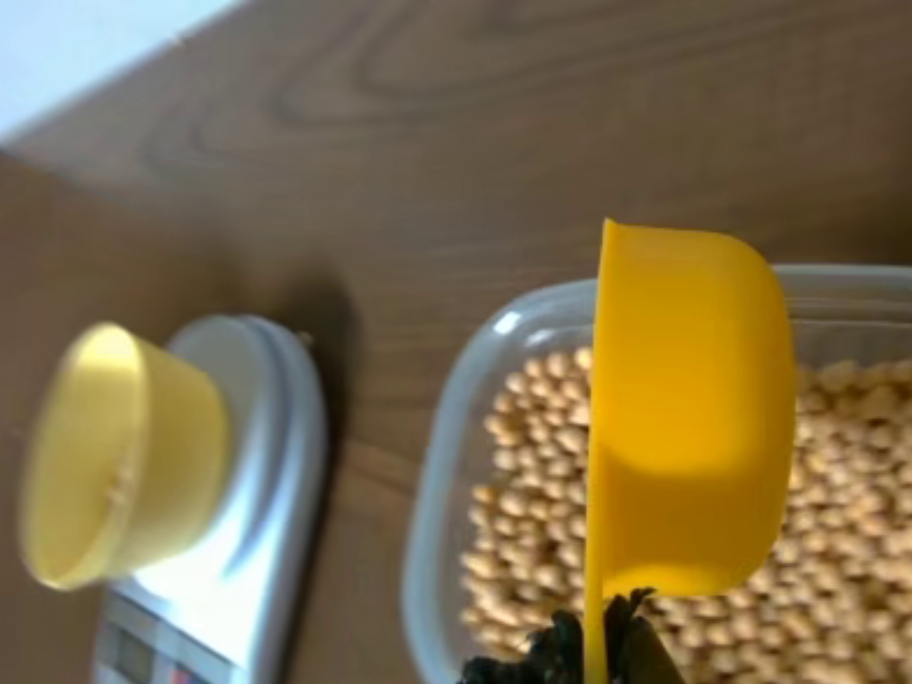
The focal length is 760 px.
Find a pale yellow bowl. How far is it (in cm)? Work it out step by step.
Pixel: (164, 457)
Edges: (87, 583), (164, 351)
Apparent size = √((164 − 87)² + (583 − 351)²) = 244 px
Actual size ≈ 10.3 cm
Depth = focal length × actual size / apparent size = 760 × 10.3 / 244 = 32.1 cm
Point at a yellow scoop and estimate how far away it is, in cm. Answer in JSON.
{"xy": [664, 443], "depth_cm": 10.3}
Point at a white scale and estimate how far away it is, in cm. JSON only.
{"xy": [189, 647], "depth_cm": 36.7}
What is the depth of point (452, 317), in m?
0.34
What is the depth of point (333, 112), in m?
0.44
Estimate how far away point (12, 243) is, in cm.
78.6
